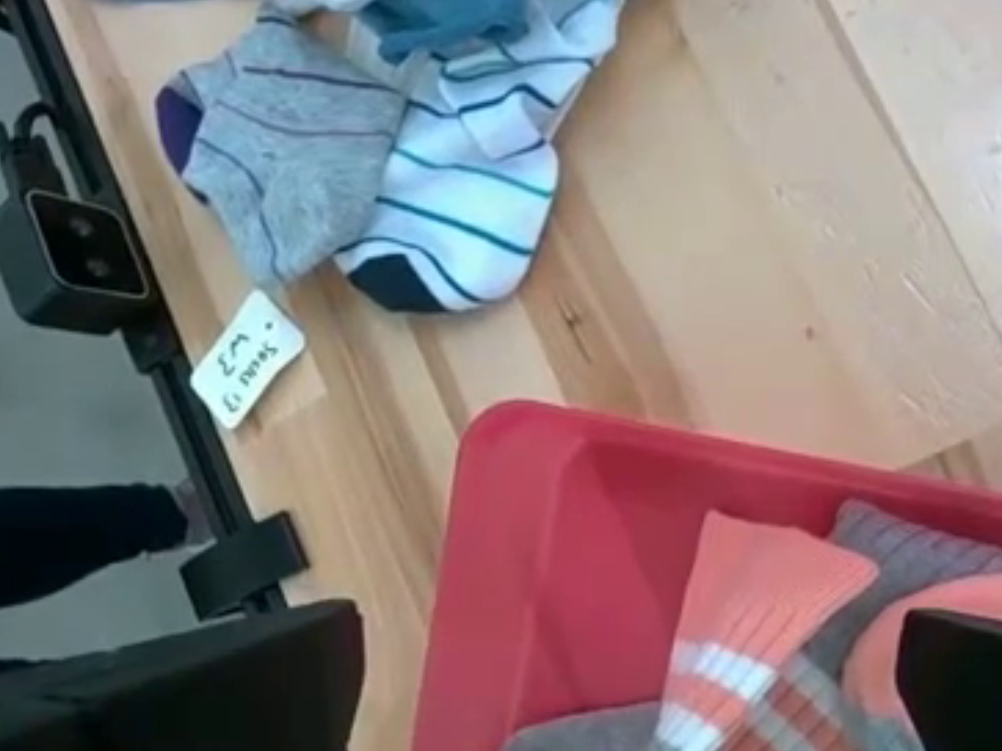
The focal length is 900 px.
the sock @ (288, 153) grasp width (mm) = 75
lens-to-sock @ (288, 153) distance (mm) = 321
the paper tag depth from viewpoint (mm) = 357
